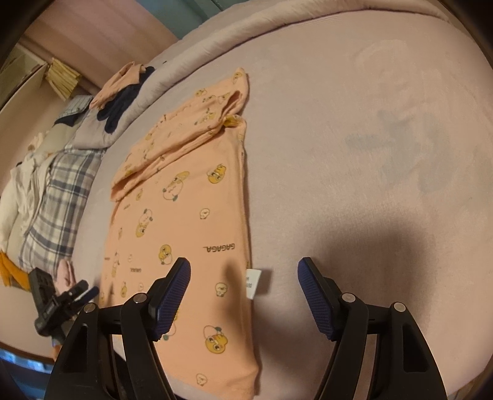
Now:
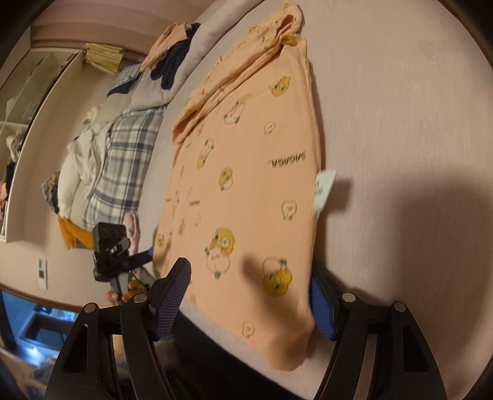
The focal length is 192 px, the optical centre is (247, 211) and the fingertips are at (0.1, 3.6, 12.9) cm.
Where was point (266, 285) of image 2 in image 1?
[208, 345]
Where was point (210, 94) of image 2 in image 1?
[151, 160]
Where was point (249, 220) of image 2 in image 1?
[188, 296]
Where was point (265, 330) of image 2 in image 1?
[216, 379]
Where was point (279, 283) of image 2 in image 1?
[218, 344]
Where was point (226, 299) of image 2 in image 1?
[175, 358]
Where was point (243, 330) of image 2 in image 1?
[197, 380]
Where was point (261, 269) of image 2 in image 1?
[202, 333]
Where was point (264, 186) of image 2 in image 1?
[200, 268]
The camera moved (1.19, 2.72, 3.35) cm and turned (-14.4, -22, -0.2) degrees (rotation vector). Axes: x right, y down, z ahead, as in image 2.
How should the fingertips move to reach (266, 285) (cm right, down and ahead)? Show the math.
In image 1: (208, 345)
Lens distortion: too large to triangulate
Depth ≈ 12.0 cm
Right of the camera ≈ 1.2 cm
Down from the camera ≈ 4.9 cm
Offset = (right, down, depth) - fingertips = (1.2, 4.9, 12.0) - (0.1, 3.6, 12.9) = (1.1, 1.3, -0.9) cm
Between the fingers? yes
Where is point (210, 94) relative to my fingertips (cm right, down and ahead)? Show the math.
In image 1: (151, 160)
Lens distortion: too large to triangulate
Depth ≈ 26.3 cm
Right of the camera ≈ -6.0 cm
Down from the camera ≈ -18.9 cm
Offset = (right, down, depth) - fingertips = (-6.0, -18.9, 26.3) - (0.1, 3.6, 12.9) = (-6.1, -22.5, 13.4) cm
Between the fingers? no
